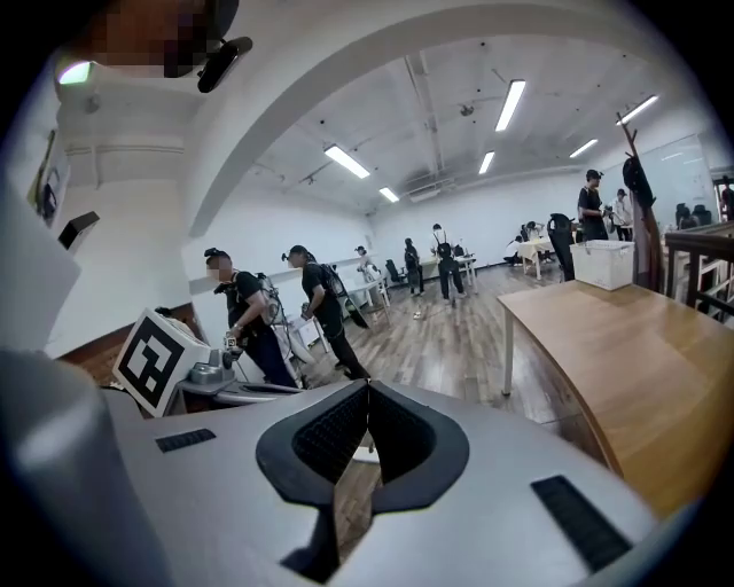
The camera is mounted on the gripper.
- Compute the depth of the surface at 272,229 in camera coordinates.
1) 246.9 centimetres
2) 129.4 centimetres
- 1) 246.9 centimetres
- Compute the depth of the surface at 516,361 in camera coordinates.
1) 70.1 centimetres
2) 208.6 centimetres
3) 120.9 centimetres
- 3) 120.9 centimetres
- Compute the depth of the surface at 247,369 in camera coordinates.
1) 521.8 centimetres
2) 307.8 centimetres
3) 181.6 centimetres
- 3) 181.6 centimetres
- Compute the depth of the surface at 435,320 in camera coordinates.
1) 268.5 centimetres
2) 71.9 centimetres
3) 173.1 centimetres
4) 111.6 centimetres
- 1) 268.5 centimetres
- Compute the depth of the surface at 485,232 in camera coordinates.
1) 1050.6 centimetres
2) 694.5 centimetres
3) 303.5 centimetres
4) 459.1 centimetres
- 4) 459.1 centimetres
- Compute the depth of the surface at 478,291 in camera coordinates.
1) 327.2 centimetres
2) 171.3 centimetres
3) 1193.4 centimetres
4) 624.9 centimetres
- 1) 327.2 centimetres
